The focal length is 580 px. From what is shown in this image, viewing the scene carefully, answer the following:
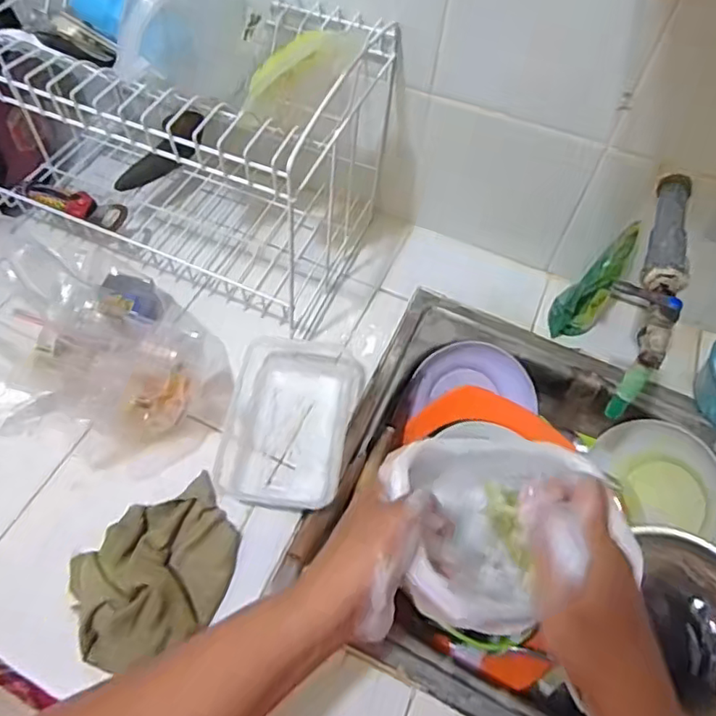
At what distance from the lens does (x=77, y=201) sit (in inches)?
27.15

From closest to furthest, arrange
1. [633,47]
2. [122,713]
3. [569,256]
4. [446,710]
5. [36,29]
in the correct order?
[122,713] → [633,47] → [446,710] → [36,29] → [569,256]

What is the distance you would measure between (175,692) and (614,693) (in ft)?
0.759

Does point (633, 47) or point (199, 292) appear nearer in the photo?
point (633, 47)

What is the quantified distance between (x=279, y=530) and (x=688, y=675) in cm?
40.3

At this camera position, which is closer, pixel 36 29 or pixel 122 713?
pixel 122 713

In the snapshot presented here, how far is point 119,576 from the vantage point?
0.536m

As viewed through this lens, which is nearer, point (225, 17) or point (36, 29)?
point (225, 17)

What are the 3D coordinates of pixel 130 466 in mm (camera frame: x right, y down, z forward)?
(-236, 104, 633)

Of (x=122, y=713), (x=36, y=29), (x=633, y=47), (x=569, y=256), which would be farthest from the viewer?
(x=569, y=256)

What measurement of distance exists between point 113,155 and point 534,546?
73.2cm

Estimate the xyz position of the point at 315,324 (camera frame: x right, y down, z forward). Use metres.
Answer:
(-0.052, -0.048, 0.719)

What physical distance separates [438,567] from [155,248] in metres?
0.527

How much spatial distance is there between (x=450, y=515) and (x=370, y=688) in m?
0.168

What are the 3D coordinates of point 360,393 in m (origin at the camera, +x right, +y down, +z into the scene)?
(0.004, 0.033, 0.678)

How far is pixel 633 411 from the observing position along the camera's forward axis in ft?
2.335

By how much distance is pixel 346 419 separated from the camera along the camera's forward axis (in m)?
0.644

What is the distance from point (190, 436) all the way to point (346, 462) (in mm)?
168

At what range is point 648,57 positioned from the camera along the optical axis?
480 millimetres

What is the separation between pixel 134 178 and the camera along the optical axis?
729 millimetres

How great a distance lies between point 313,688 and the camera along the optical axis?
535 millimetres

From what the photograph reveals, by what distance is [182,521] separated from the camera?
1.979 feet

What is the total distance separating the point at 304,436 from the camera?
65.7 cm
